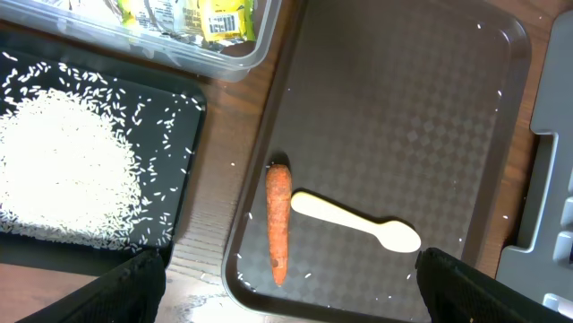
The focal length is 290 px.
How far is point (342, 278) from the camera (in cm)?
33.3
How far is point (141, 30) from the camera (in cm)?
23.7
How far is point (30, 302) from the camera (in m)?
0.278
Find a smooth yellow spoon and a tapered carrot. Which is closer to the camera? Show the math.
Smooth yellow spoon: at (354, 222), depth ≈ 33.2 cm
Tapered carrot: at (278, 220), depth ≈ 29.5 cm
Comparison: 29.5 < 33.2
Answer: tapered carrot
